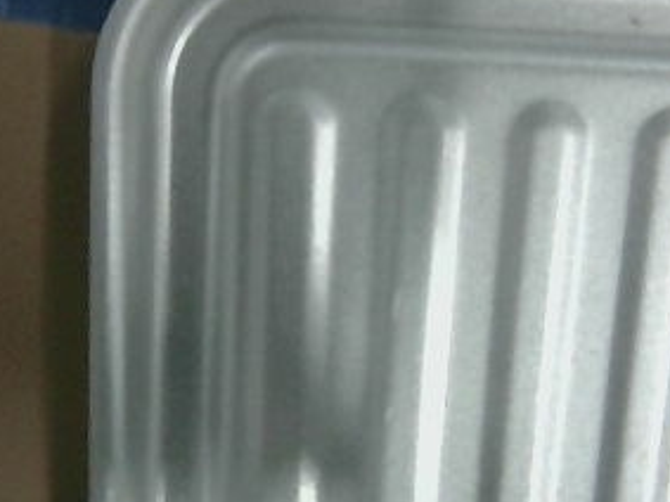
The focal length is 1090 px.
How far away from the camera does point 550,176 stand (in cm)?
17.5

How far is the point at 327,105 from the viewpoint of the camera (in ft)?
0.56

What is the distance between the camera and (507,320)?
180mm

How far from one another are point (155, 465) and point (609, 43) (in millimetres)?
100

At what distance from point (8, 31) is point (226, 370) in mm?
64

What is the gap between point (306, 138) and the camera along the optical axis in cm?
17.3

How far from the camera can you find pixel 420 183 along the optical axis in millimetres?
175

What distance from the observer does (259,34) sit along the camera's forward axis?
0.17 metres

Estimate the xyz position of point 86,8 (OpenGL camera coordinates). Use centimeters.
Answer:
(-3.8, 3.7, -17.0)

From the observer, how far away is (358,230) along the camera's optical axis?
0.18 m

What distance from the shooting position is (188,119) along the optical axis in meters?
0.17

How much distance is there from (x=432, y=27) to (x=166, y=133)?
0.145 feet

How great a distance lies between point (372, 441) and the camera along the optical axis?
0.18 metres

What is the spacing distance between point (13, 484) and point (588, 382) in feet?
0.32

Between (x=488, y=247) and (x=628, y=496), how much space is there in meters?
0.05

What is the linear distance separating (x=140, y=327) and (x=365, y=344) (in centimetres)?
3.7

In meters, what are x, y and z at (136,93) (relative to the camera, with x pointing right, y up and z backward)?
(-0.030, 0.024, -0.166)

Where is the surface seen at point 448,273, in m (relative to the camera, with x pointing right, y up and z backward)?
(0.018, -0.004, -0.178)
